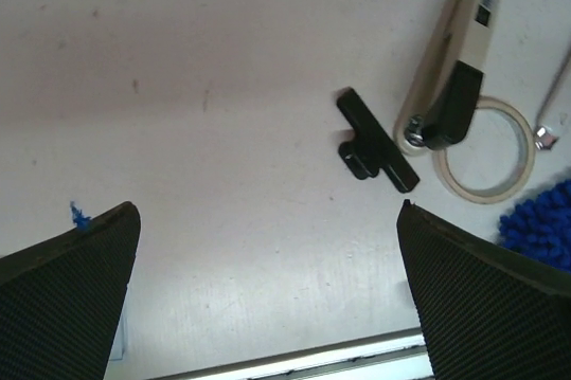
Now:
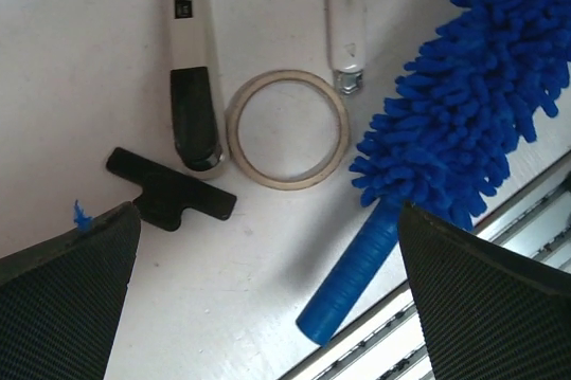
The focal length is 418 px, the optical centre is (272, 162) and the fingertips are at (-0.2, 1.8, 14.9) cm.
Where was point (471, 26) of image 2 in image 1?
out of view
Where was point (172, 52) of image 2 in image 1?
[462, 45]
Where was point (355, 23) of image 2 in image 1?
out of view
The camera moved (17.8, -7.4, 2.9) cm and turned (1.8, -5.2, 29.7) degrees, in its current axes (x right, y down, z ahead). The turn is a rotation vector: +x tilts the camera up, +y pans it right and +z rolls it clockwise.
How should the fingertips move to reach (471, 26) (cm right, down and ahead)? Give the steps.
In image 1: out of view, so can't triangulate
Depth by eye ≈ 25.7 cm
Right of the camera ≈ 12.4 cm
Down from the camera ≈ -8.4 cm
Offset = (right, down, depth) - fingertips = (12.4, -8.4, 25.7) - (-0.2, 1.8, 14.9) = (12.6, -10.2, 10.8) cm
Between the fingers? no
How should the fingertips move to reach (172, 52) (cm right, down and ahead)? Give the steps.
In image 1: (462, 45)
Lens distortion: small
With the camera's turn undone = (462, 45) rotated by (-1.8, 5.2, -29.7) degrees = (422, -36)
Parallax in x = 422 - 172 = 250 px
Pixels from centre = 422 - 272 = 150 px
Depth = (focal length × move right - pixels from centre × move ahead) / parallax = (418 × 17.8 - 150 × 2.9) / 250 = (7440.4 - 435) / 250 = 7005.4 / 250 = 28.0 cm
Right of the camera = (x - centre x) × depth / focal length = (172 - 272) × 28.0 / 418 = -6.7 cm
Down from the camera = (y - centre y) × depth / focal length = (52 - 162) × 28.0 / 418 = -7.4 cm
Offset = (right, down, depth) - fingertips = (-6.7, -7.4, 28.0) - (-0.2, 1.8, 14.9) = (-6.5, -9.2, 13.1) cm
Between the fingers? no
